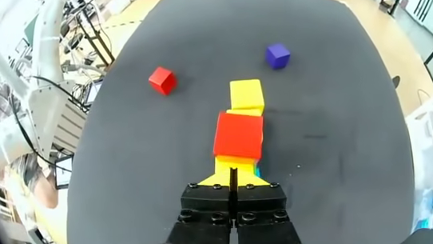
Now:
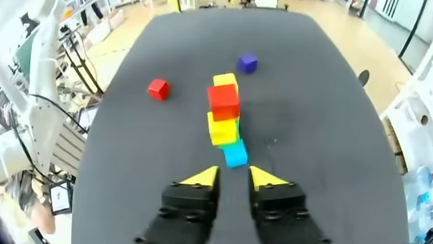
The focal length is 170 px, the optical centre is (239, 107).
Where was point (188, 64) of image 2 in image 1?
[203, 49]
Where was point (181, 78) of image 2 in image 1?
[193, 68]
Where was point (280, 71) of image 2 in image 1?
[314, 72]
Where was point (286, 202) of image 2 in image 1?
on the gripper
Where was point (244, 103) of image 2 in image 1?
[269, 109]
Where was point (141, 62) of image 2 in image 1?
[149, 42]
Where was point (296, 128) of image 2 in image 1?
[326, 151]
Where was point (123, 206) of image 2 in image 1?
[117, 215]
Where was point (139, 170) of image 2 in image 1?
[135, 180]
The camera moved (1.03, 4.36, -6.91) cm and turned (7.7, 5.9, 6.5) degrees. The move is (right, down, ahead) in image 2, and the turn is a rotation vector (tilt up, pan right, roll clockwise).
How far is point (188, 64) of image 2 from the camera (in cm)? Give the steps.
Same point in image 1: (203, 49)
Lens distortion: small
Corrected for the turn = (203, 49) rotated by (-7.7, -5.9, -6.5) degrees = (181, 78)
Parallax in y = 78 - 64 = 14 px
Pixels from centre = 78 - 107 = -29 px
Depth = (focal length * move down - pixels from centre * move ahead) / parallax = (170 * 4.36 - (-29) * (-6.91)) / 14 = (741.2 - 200.39) / 14 = 540.81 / 14 = 38.6 cm
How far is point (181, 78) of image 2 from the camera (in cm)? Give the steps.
Same point in image 1: (193, 68)
Lens distortion: small
Corrected for the turn = (193, 68) rotated by (-7.7, -5.9, -6.5) degrees = (172, 97)
Parallax in y = 97 - 78 = 19 px
Pixels from centre = 97 - 107 = -10 px
Depth = (focal length * move down - pixels from centre * move ahead) / parallax = (170 * 4.36 - (-10) * (-6.91)) / 19 = (741.2 - 69.1) / 19 = 672.1 / 19 = 35.4 cm
